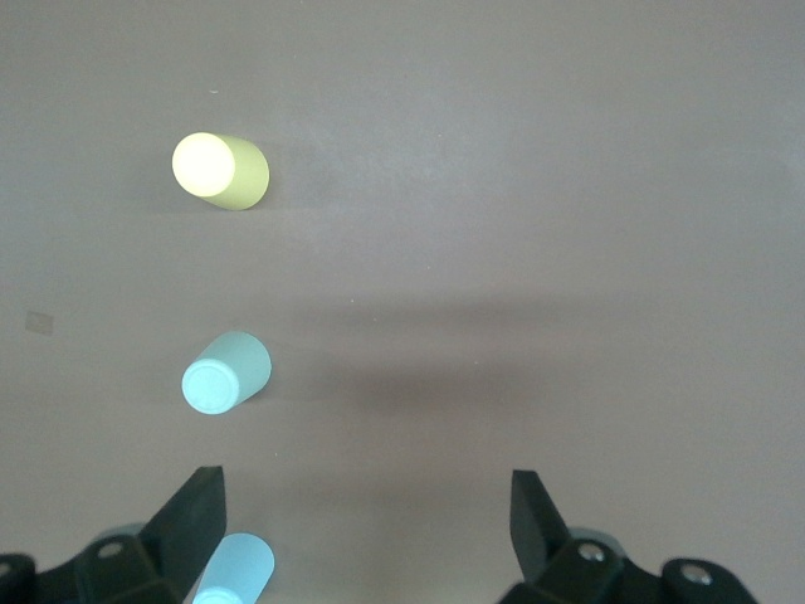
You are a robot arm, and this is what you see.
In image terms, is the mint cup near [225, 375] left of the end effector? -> yes
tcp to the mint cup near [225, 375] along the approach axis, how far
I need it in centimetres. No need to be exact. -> About 30cm, forward only.
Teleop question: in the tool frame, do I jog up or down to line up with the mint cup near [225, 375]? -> In the gripper's frame, pointing straight at the mint cup near [225, 375] requires the gripper to move down.
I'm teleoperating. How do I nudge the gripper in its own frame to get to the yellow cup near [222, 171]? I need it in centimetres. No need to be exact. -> Shift 15cm to the left, 15cm up and 29cm forward.
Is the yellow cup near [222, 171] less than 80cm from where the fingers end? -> yes
